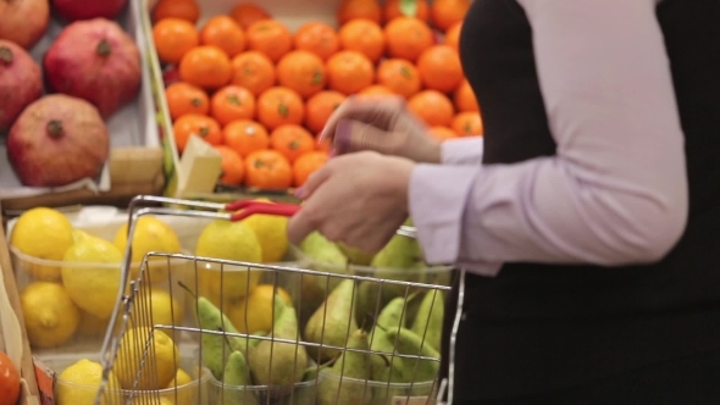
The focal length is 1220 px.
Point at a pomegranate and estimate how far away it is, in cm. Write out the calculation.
Position in the image: (57, 142)
Edges: (9, 157), (106, 127)
Apparent span = √((106 − 9)² + (157 − 127)²) = 102 px
Real span ≈ 11.2 cm
Distance from the camera = focal length × real span / apparent span = 1220 × 11.2 / 102 = 134.0 cm
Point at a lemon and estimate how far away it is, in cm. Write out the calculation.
Position in the image: (92, 273)
Edges: (84, 232), (101, 318)
Apparent span = √((101 − 84)² + (318 − 232)²) = 88 px
Real span ≈ 8.5 cm
Distance from the camera = focal length × real span / apparent span = 1220 × 8.5 / 88 = 117.8 cm
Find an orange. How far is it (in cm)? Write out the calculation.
Position in the image: (205, 67)
Edges: (180, 64), (231, 71)
Apparent span = √((231 − 180)² + (71 − 64)²) = 51 px
Real span ≈ 6.6 cm
Distance from the camera = focal length × real span / apparent span = 1220 × 6.6 / 51 = 157.9 cm
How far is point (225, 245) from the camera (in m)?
1.165
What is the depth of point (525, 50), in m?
0.792
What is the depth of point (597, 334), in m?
0.825
